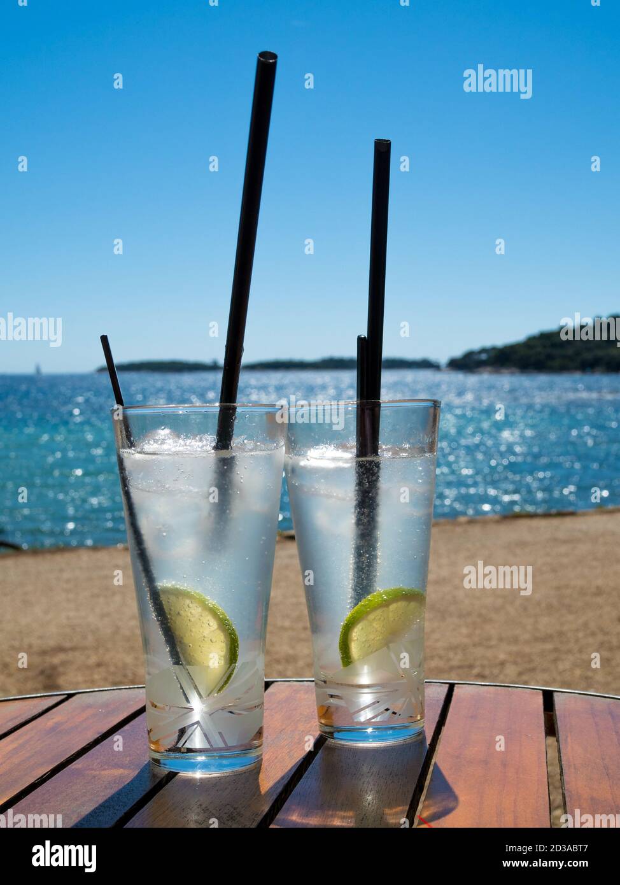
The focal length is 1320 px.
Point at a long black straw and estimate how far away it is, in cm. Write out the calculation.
Location: (370, 393)
Endpoints: (359, 601), (380, 138)
Size in pixels = √((380 - 359)² + (601 - 138)²) = 463 px
Real size ≈ 19.5 cm
Distance = focal length × real size / size in pixels = 1320 × 19.5 / 463 = 55.6 cm
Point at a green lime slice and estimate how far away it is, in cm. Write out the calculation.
Location: (202, 633)
Endpoints: (174, 584), (228, 681)
Size in pixels = √((228 - 174)² + (681 - 584)²) = 111 px
Real size ≈ 4.4 cm
Distance = focal length × real size / size in pixels = 1320 × 4.4 / 111 = 52.3 cm
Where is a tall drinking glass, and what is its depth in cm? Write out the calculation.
Location: (202, 574)
Endpoints: (197, 407), (208, 771)
Size in pixels = √((208 - 197)² + (771 - 407)²) = 364 px
Real size ≈ 14.6 cm
Distance = focal length × real size / size in pixels = 1320 × 14.6 / 364 = 52.9 cm
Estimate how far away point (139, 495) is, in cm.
53.4
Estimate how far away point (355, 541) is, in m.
0.549
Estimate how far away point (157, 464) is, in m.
0.530
